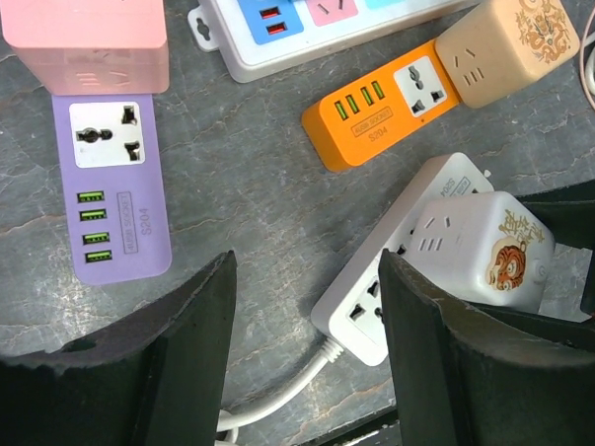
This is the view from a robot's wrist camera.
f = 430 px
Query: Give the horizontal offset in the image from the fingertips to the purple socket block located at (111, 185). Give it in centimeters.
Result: 10.4 cm left
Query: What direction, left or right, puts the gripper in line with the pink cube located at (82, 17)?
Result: Left
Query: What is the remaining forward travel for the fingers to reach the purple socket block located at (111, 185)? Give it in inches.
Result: About 2.8 in
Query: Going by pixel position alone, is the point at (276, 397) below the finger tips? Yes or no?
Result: Yes
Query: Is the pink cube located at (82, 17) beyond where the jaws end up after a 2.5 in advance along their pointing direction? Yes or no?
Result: Yes
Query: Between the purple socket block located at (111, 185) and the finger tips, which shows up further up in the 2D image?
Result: The purple socket block located at (111, 185)
